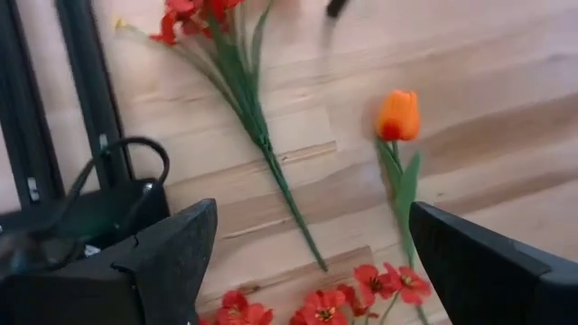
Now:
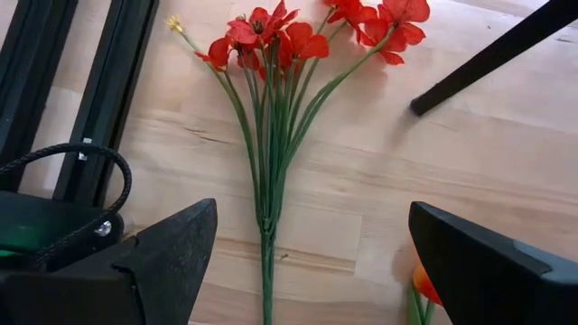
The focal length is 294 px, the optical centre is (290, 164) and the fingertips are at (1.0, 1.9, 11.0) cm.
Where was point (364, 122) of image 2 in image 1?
[297, 39]
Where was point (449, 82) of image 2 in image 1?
out of view
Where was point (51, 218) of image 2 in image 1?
[108, 202]
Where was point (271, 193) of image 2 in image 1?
[255, 118]
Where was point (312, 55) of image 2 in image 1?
[237, 2]
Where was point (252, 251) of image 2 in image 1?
[260, 165]
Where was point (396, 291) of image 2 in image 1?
[370, 147]
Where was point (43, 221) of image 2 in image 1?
[103, 206]
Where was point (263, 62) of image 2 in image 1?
[203, 24]
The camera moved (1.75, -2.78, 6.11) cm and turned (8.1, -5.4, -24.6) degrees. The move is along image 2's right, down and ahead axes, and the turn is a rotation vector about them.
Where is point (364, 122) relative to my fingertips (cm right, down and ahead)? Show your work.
Match in image 1: (297, 39)
Lens distortion: small
With the camera's turn undone = (297, 39) rotated by (-8.1, 5.4, 24.6) degrees = (364, 102)
Shift in y = 102 − 122 = -20 px
Pixels from centre = 102 − 164 = -62 px
Depth = (focal length × move down − pixels from centre × move ahead) / shift = (294 × (-2.78) − (-62) × 6.11) / (-20) = (-817.32 − (-378.82)) / (-20) = -438.5 / (-20) = 21.9 cm
Right of the camera = (x − centre x) × depth / focal length = (364 − 290) × 21.9 / 294 = 5.5 cm
Down from the camera = (y − centre y) × depth / focal length = (122 − 164) × 21.9 / 294 = -3.1 cm
From the fingertips = (right, down, depth) − fingertips = (5.5, -3.1, 21.9) − (1.0, 1.9, 11.0) = (4.5, -5.0, 10.9) cm
Between the fingers? no
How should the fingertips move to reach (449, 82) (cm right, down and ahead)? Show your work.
Match in image 1: out of view, so can't triangulate
Depth ≈ 17.6 cm
Right of the camera = (x − centre x) × depth / focal length = (449 − 290) × 17.6 / 294 = 9.5 cm
Down from the camera = (y − centre y) × depth / focal length = (82 − 164) × 17.6 / 294 = -4.9 cm
From the fingertips = (right, down, depth) − fingertips = (9.5, -4.9, 17.6) − (1.0, 1.9, 11.0) = (8.5, -6.8, 6.6) cm
Between the fingers? no
